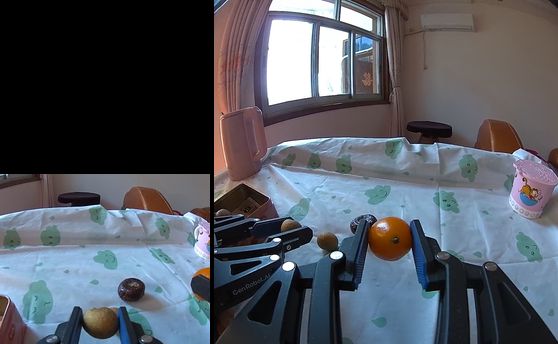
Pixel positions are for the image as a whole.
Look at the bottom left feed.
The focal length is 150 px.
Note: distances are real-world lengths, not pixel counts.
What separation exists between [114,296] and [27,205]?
1983 millimetres

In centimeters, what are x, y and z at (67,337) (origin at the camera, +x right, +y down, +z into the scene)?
(-2.2, 4.6, 7.5)

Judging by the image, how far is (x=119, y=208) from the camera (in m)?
2.352

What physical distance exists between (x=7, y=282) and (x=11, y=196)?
1630mm

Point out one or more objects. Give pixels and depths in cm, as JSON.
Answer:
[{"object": "bench", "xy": [67, 263], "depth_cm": 25.0}, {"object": "dark wrinkled fruit", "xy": [131, 289], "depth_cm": 18.5}]

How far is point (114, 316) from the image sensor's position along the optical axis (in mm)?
105

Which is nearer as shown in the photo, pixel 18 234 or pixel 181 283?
pixel 181 283

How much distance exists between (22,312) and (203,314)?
25.4cm

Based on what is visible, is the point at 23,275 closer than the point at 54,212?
Yes

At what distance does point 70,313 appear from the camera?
0.165 metres

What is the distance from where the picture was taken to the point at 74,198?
1.792 m

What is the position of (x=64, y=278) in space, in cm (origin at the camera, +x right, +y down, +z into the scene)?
(-6.2, 3.0, 21.7)

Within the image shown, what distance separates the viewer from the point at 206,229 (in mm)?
304

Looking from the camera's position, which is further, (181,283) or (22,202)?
(22,202)

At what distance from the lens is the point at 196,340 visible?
0.140m

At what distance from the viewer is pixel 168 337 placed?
14.6 cm

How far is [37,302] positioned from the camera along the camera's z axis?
0.565 ft

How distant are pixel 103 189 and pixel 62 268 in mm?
2273
